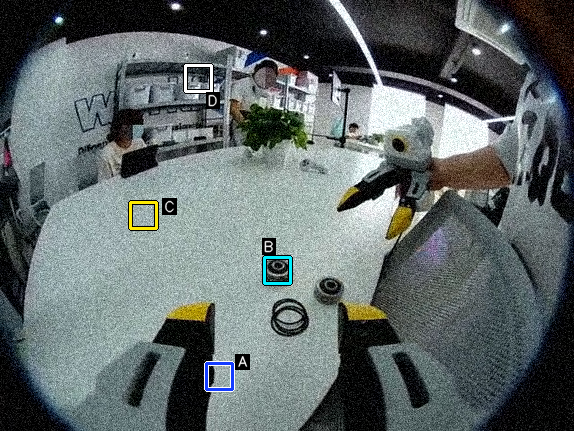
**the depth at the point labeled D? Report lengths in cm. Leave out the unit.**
210.6

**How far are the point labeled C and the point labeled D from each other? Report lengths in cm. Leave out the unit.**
288.9

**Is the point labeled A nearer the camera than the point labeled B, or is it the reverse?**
point labeled A

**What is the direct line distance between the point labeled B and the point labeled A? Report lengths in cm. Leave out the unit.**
17.0

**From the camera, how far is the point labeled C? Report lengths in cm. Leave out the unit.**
40.3

